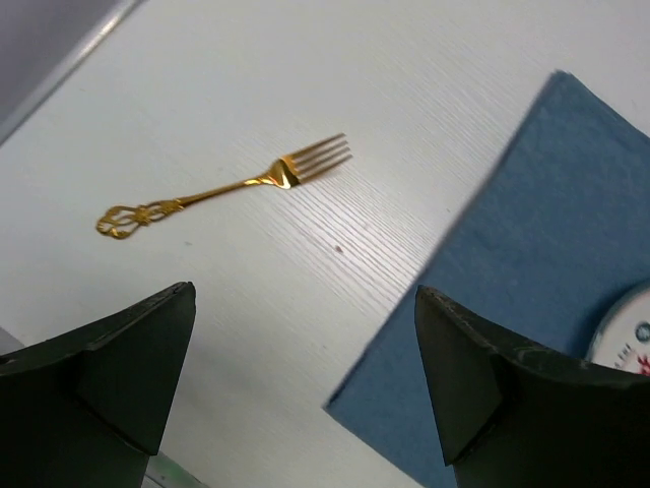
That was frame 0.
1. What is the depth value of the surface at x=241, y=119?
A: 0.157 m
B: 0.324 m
B
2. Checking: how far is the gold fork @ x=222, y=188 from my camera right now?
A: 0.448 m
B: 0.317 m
B
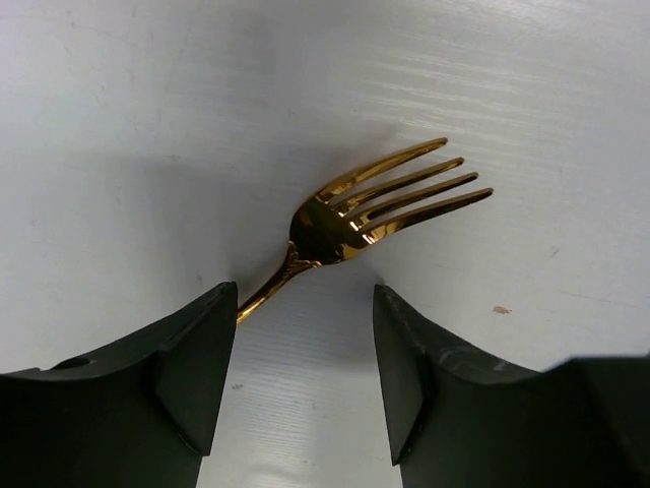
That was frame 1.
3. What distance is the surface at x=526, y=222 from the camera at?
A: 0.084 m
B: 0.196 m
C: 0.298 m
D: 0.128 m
D
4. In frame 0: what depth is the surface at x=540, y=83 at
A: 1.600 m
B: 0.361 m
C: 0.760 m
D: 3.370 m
B
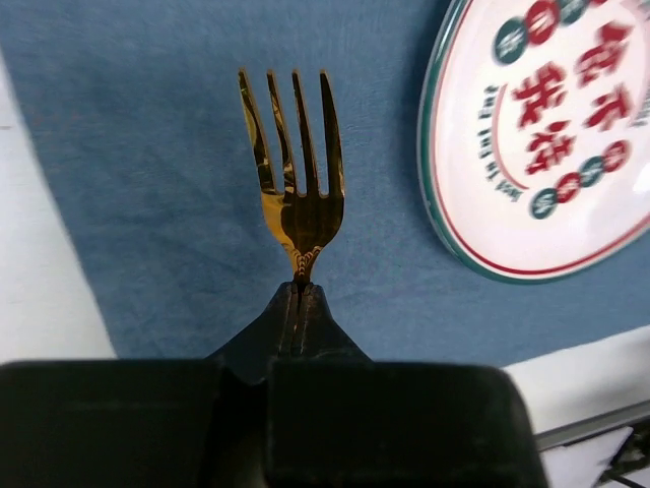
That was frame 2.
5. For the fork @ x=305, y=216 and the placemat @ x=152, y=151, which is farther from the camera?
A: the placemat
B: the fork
A
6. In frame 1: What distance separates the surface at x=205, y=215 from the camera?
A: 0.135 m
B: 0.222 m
A
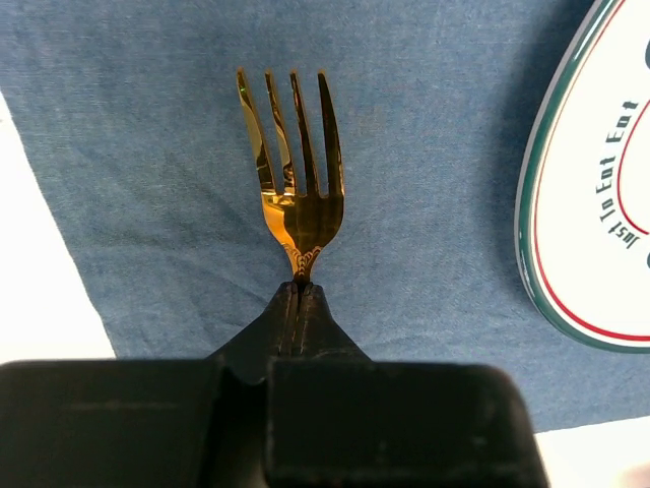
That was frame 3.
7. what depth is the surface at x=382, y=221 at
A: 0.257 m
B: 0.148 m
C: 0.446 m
B
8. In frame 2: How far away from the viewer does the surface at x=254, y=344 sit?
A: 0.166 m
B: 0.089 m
B
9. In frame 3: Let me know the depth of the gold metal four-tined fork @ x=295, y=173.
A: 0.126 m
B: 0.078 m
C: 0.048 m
A
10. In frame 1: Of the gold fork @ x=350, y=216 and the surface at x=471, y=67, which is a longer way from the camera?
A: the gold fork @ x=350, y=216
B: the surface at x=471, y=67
A
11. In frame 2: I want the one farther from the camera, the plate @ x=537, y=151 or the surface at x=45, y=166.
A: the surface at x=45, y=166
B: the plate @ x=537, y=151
B
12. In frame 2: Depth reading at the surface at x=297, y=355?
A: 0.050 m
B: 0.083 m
B
